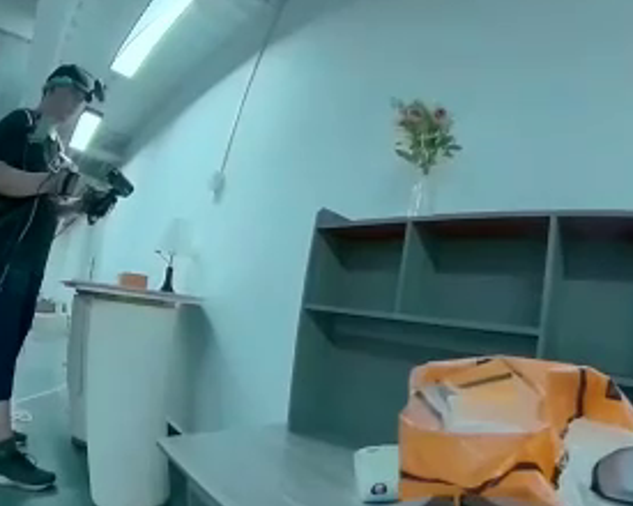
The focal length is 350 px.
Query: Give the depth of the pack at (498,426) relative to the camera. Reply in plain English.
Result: 0.4 ft from the camera.
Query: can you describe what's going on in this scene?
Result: a person in dark clothes and a cap with something strapped to their head stands on the left, holding some dark equipment in a room with pale walls and bright ceiling lights. on the right there's a grey desk with open shelves. an orange bag sits in the foreground and flowers stand on top of the shelves.
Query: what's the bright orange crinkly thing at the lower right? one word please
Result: bag
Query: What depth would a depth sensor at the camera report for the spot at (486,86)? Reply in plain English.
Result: Approximately 2.8 ft.
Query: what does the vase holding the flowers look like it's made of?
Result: clear glass or plastic
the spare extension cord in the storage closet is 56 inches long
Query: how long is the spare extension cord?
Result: the spare extension cord is 56 inches long.
